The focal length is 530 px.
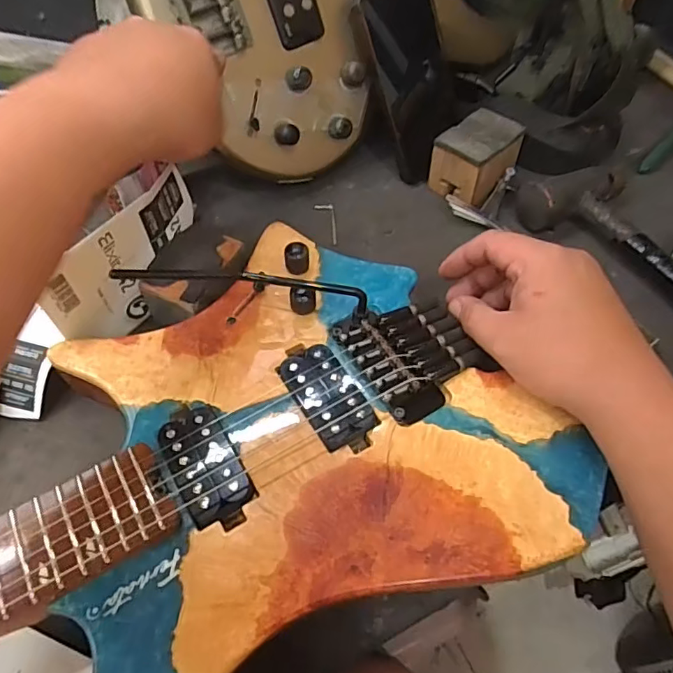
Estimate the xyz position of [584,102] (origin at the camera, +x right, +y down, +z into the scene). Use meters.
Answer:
(0.237, -0.223, 0.504)

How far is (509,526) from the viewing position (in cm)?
29.2

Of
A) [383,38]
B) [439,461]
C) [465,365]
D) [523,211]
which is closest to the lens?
[439,461]

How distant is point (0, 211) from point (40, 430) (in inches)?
8.41

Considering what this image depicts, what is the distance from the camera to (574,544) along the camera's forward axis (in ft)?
0.939

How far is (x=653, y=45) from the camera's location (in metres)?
0.621

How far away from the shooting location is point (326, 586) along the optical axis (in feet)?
0.897

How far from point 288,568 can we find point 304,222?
31.2cm

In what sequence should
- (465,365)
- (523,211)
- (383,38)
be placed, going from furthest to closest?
(383,38) → (523,211) → (465,365)

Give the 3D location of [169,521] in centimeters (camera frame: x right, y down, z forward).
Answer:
(-9.0, 10.0, 28.7)

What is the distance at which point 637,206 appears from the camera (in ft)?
1.628

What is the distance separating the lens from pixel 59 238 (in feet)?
0.759

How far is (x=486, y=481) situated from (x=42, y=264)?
25.4 cm

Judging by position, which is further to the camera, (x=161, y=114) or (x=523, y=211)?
(x=523, y=211)

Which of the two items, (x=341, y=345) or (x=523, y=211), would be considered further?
(x=523, y=211)

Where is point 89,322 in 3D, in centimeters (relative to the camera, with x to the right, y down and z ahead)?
(-17.4, -1.0, 37.2)

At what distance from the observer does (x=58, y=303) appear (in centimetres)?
34.2

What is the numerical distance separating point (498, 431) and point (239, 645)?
185 mm

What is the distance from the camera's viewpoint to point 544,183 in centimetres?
45.1

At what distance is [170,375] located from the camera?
34.5 centimetres

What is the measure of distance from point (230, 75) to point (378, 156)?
0.171m

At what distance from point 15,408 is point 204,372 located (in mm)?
143
